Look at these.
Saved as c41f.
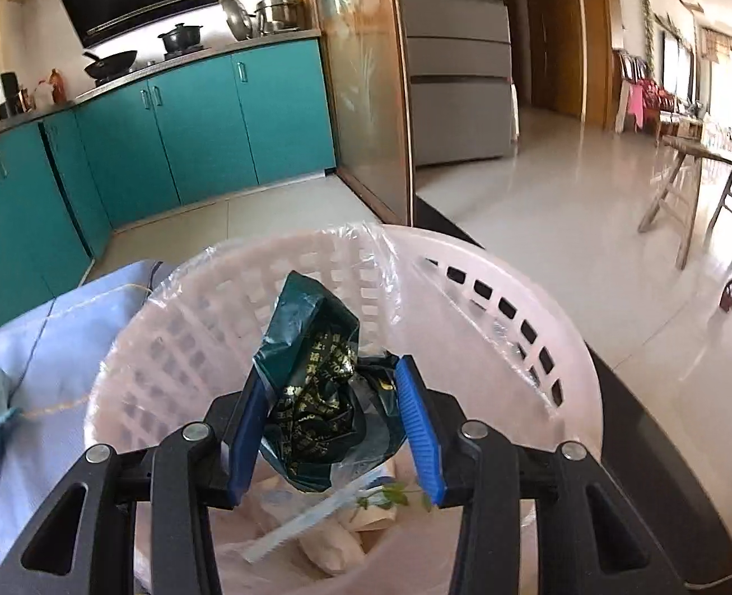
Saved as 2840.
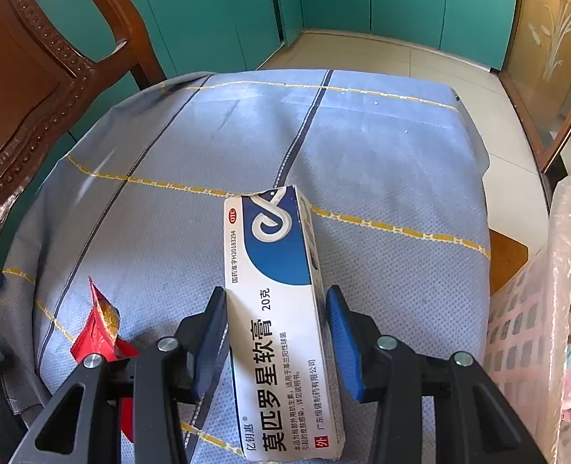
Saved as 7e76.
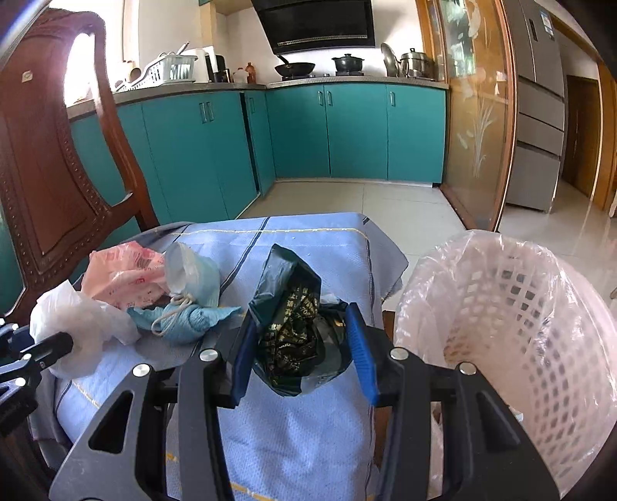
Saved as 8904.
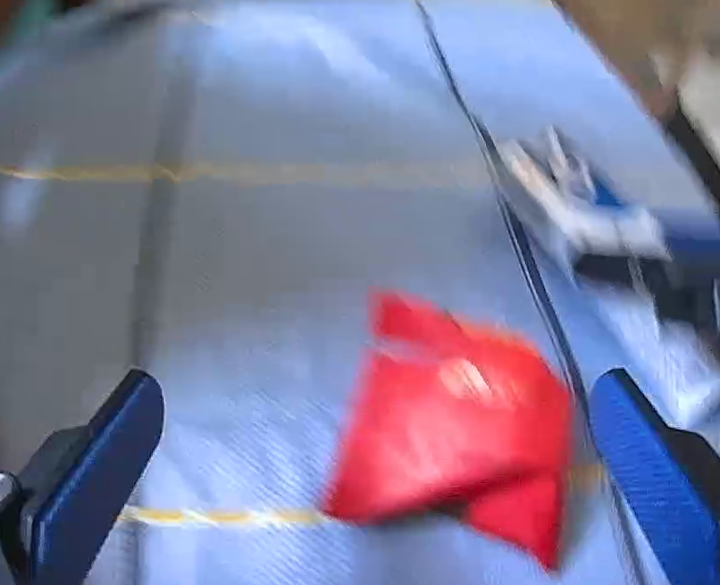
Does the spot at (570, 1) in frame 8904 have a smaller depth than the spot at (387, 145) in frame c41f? No.
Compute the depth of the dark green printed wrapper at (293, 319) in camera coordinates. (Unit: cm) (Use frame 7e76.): 10.8 cm.
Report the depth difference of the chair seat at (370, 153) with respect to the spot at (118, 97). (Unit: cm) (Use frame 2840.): -30.5 cm.
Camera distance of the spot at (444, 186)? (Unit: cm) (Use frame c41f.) 160.8 cm.
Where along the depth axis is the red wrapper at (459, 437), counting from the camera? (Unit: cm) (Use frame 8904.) 15.8 cm.
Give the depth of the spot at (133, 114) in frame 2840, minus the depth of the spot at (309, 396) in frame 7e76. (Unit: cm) 14.3 cm.
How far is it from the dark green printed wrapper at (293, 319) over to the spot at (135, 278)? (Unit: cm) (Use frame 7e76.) 21.1 cm.
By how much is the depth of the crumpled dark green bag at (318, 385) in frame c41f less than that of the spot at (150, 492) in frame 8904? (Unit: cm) 5.3 cm.
